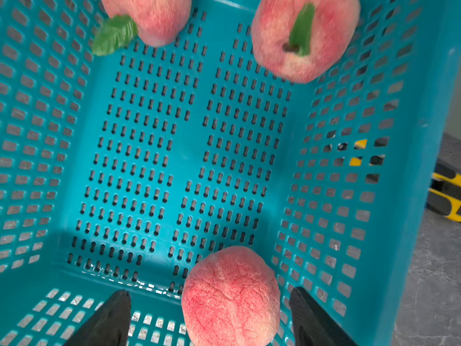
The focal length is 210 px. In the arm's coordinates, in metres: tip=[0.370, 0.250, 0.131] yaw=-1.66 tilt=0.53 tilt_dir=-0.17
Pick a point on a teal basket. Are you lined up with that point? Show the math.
Teal basket: at (6, 167)
Spot straight below the gripper: (206, 263)
Offset right in the image ≈ -0.139 m
Offset up in the image ≈ 0.064 m
Image right, in the arm's axes = (cos(yaw), sin(yaw)) = (cos(-1.66), sin(-1.66)) = (-0.089, -0.996)
Image up, in the arm's axes = (-sin(yaw), cos(yaw)) = (0.996, -0.089)
Move = offset right × image right + offset up × image up = -0.139 × (-0.089, -0.996) + 0.064 × (0.996, -0.089) = (0.076, 0.133) m
New position = tip + move = (0.370, 0.250) + (0.076, 0.133) = (0.446, 0.383) m
Length of the move = √(0.076² + 0.133²) = 0.153 m
Lined up (within 0.02 m)? 0.153 ≥ 0.02, so no
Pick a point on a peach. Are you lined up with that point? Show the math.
Peach: at (230, 306)
Spot straight below the gripper: (206, 263)
Offset right in the image ≈ 0.016 m
Offset up in the image ≈ -0.021 m
Image right, in the arm's axes = (cos(yaw), sin(yaw)) = (cos(-1.66), sin(-1.66)) = (-0.089, -0.996)
Image up, in the arm's axes = (-sin(yaw), cos(yaw)) = (0.996, -0.089)
Move = offset right × image right + offset up × image up = 0.016 × (-0.089, -0.996) + (-0.021) × (0.996, -0.089) = (-0.022, -0.014) m
New position = tip + move = (0.370, 0.250) + (-0.022, -0.014) = (0.348, 0.236) m
Length of the move = √((-0.022)² + (-0.014)²) = 0.026 m
Lined up (within 0.02 m)? 0.026 ≥ 0.02, so no
